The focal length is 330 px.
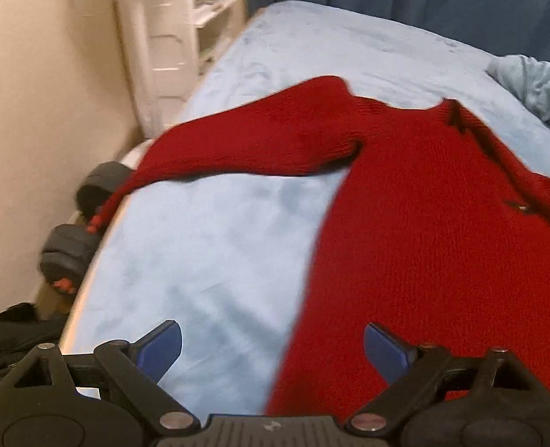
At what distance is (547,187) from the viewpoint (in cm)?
38.8

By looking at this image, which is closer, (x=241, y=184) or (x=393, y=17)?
(x=241, y=184)

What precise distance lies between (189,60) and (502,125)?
0.908 m

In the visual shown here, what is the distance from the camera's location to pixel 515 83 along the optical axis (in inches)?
30.55

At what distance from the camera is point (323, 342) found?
239 millimetres

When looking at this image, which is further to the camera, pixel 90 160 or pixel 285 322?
pixel 90 160

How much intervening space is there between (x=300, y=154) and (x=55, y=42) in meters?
0.707

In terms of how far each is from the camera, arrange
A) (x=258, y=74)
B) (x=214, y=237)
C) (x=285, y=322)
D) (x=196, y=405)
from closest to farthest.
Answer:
(x=196, y=405) < (x=285, y=322) < (x=214, y=237) < (x=258, y=74)

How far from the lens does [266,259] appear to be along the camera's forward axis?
31.2 centimetres

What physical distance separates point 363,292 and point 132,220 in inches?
9.93

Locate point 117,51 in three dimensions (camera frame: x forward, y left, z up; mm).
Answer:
(862, 501, 560)

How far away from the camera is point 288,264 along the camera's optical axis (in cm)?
31.0

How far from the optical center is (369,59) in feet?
2.435

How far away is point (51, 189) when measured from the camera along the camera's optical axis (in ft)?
2.311

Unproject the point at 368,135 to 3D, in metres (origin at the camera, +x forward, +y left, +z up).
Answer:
(0.411, -0.123, 0.117)

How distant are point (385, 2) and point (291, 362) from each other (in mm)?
1386

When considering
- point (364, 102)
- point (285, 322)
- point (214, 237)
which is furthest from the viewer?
point (364, 102)

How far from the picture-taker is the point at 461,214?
0.330 metres

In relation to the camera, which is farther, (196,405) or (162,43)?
(162,43)

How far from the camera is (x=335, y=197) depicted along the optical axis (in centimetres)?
35.6

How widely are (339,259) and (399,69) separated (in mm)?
657

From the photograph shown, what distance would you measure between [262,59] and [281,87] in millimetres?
151

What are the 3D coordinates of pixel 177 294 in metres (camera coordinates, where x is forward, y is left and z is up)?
(0.280, 0.088, -0.062)
